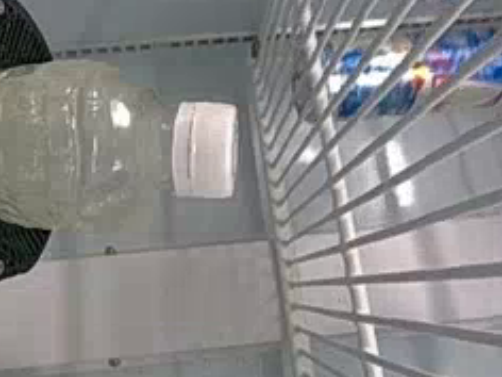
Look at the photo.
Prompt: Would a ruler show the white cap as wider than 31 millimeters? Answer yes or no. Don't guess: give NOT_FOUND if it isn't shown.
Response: No

